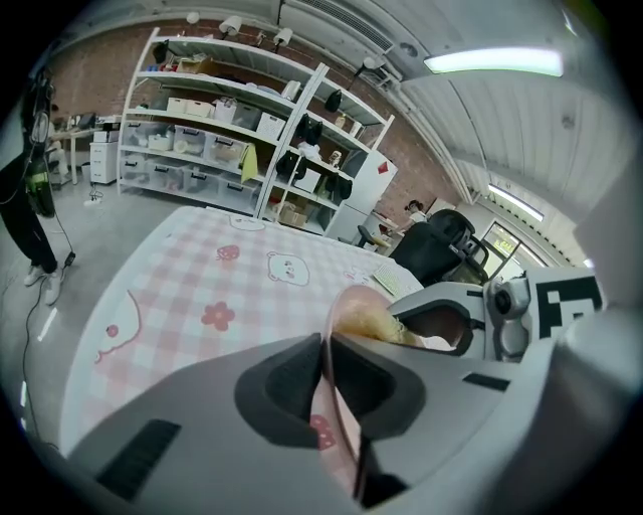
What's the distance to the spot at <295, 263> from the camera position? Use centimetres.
28.2 centimetres
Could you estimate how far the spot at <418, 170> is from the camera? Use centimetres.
249.1 centimetres
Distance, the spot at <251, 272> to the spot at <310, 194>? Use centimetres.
177.5 centimetres
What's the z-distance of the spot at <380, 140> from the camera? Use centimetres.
150.1 centimetres
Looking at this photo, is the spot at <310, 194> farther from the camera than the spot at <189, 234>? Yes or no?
yes
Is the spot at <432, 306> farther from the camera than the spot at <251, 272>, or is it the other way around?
the spot at <251, 272>
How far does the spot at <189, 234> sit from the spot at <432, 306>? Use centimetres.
34.1 centimetres
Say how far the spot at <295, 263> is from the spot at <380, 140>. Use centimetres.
204.4 centimetres
